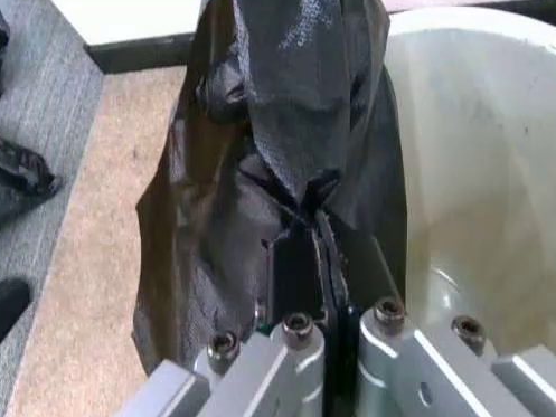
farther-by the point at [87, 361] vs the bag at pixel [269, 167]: 0.403 m
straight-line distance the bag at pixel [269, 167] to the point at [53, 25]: 0.937 m
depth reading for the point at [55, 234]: 0.642 m
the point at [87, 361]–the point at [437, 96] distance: 0.538 m
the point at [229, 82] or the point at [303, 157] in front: the point at [303, 157]
